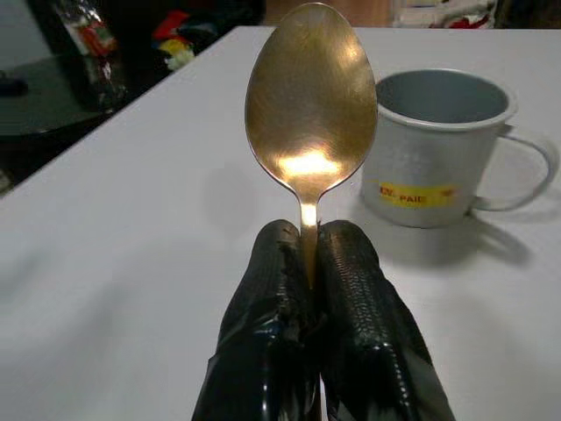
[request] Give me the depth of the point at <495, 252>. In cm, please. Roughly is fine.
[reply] The point at <495, 252> sits about 22 centimetres away.
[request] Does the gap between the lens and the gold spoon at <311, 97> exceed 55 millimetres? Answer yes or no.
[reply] Yes.
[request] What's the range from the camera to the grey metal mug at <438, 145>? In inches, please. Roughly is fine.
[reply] About 7 inches.
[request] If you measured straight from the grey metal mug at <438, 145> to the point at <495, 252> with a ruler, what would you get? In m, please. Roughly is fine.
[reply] I'd say 0.08 metres.
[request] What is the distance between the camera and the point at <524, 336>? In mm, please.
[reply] It's 176 millimetres away.
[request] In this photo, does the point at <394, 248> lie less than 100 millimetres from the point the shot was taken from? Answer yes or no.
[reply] No.
